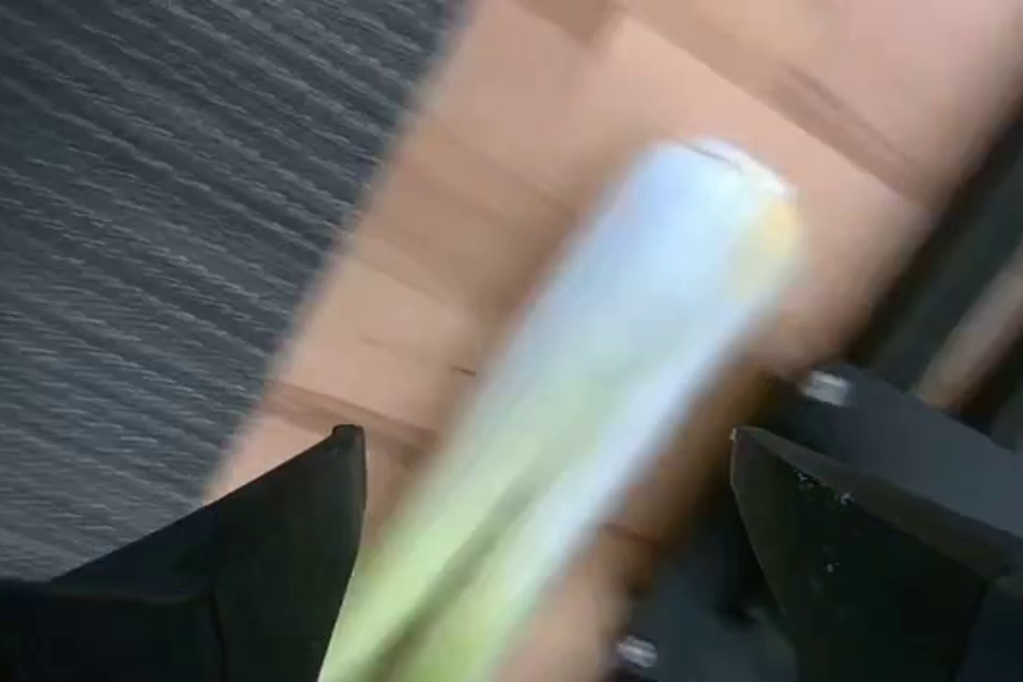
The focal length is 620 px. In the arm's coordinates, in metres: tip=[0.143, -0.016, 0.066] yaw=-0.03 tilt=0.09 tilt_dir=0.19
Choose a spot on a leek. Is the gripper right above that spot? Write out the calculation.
Leek: at (561, 417)
Spot straight below the gripper: (520, 332)
Offset right in the image ~ 0.010 m
Offset up in the image ~ -0.020 m
Image right, in the arm's axes = (cos(yaw), sin(yaw)) = (cos(-0.03), sin(-0.03)) = (1.000, -0.030)
Image up, in the arm's axes = (-sin(yaw), cos(yaw)) = (0.030, 1.000)
Move = offset right * image right + offset up * image up = 0.010 * (1.000, -0.030) + (-0.020) * (0.030, 1.000) = (0.009, -0.020) m
Goal = tip + move = (0.143, -0.016) + (0.009, -0.020) = (0.152, -0.036) m
Length of the move = sqrt(0.009**2 + (-0.020)**2) = 0.022 m
Lined up (within 0.02 m)? 0.022 >= 0.02, so no
